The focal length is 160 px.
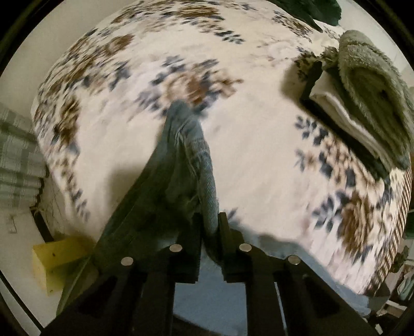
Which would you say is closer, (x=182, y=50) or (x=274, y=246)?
(x=274, y=246)

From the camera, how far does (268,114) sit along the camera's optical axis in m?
0.264

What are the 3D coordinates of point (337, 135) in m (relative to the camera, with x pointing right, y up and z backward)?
(0.280, 0.085, -0.248)

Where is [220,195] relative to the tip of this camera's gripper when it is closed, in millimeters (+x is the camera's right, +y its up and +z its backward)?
(23, 2, -125)

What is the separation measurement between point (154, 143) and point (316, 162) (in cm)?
30.0

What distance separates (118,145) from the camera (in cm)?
27.5

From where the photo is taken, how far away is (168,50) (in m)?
0.304

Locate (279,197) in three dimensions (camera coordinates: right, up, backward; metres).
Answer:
(0.121, -0.038, -0.245)

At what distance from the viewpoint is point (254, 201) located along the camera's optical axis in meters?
0.249

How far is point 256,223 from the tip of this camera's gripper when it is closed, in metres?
0.148

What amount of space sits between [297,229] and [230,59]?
1.227ft

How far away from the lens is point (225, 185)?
0.256 metres

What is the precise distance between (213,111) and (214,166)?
0.099m

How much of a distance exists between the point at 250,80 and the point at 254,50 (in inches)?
4.70

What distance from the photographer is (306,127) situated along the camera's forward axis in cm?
25.6

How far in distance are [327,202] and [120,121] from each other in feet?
1.438

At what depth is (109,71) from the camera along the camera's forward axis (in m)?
0.309

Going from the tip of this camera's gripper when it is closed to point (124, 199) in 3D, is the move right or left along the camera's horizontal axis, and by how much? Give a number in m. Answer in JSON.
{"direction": "left", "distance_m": 0.147}

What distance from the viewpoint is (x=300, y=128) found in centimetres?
25.7

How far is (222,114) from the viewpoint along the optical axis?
0.269 metres

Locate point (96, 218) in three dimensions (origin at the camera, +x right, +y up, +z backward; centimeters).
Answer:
(-23.1, -9.2, -26.9)

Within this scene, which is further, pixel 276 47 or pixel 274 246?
pixel 276 47

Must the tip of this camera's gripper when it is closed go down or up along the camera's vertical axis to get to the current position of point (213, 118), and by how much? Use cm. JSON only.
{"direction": "up", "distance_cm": 13.4}

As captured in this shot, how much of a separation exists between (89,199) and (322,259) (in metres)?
0.503
